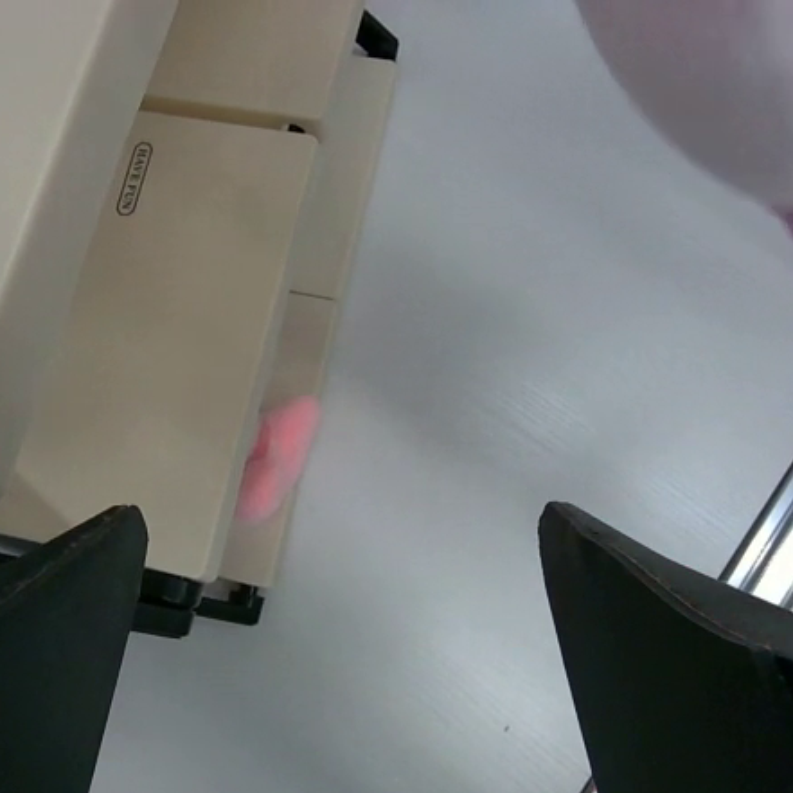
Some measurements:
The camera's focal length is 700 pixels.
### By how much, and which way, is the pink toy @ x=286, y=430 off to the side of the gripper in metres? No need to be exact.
left by 0.04 m

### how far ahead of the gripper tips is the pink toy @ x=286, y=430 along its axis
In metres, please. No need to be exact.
about 0.23 m

